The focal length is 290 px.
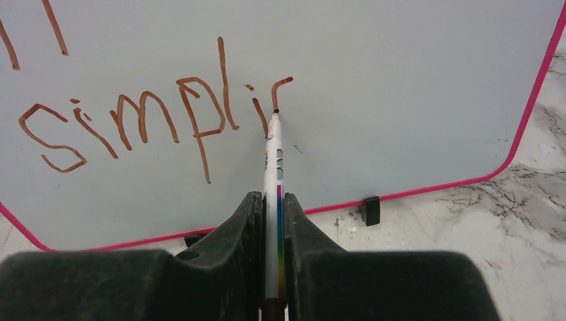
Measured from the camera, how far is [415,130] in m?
0.218

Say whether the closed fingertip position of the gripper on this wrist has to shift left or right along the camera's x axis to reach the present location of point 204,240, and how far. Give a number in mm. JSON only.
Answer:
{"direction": "left", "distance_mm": 19}

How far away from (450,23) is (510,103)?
0.085 meters

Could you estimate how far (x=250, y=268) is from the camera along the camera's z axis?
88mm

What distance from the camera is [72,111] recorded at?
0.616ft

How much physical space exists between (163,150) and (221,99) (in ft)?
0.194

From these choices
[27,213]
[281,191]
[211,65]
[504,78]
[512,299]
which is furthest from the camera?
[512,299]

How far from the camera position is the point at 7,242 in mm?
287

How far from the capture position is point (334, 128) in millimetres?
212

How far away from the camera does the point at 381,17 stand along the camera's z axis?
17.1 centimetres

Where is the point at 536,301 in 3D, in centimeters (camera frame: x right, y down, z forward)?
(22.2, 12.2, 25.2)

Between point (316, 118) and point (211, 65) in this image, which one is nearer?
point (211, 65)

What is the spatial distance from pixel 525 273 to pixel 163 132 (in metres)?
0.332

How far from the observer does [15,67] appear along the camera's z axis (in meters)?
0.169

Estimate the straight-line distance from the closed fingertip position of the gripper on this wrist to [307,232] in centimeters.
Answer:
5.8

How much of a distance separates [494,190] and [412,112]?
0.149 metres

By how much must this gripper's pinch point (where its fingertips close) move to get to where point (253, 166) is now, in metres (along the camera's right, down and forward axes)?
(-0.019, -0.016, 0.075)

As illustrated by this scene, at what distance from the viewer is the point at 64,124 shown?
0.630ft

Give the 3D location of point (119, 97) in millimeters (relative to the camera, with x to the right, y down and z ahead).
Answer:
(-107, -42, 186)

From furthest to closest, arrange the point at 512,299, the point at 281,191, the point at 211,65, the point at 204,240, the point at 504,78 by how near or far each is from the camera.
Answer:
the point at 512,299 > the point at 504,78 > the point at 211,65 > the point at 281,191 > the point at 204,240

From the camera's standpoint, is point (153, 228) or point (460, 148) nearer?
point (460, 148)

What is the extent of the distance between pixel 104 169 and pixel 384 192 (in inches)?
8.88

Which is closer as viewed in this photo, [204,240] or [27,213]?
[204,240]

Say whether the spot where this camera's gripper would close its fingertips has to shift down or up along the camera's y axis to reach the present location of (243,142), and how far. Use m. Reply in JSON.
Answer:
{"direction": "up", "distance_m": 0.034}

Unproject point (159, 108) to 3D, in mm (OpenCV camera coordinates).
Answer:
(-84, -36, 192)

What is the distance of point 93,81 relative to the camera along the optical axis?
0.585ft

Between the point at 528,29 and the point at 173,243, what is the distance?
0.323 metres
